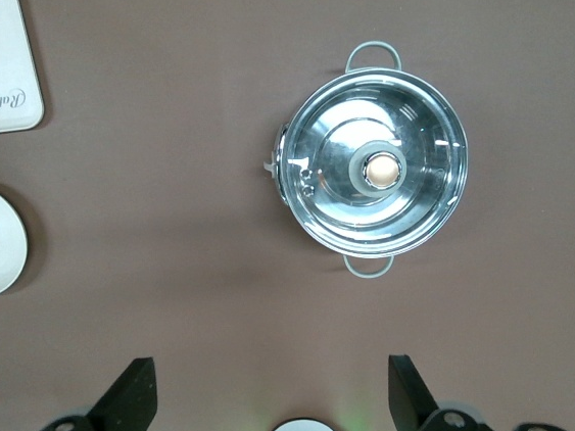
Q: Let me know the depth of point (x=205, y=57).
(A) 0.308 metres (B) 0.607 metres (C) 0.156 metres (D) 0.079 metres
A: B
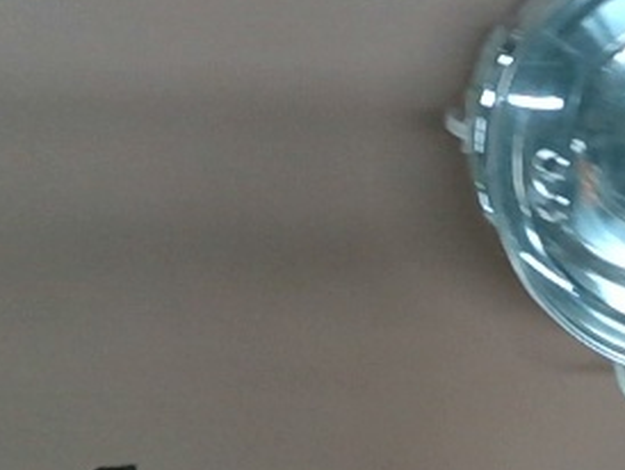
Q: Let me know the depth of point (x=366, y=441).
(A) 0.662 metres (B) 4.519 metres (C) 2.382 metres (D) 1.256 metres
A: A
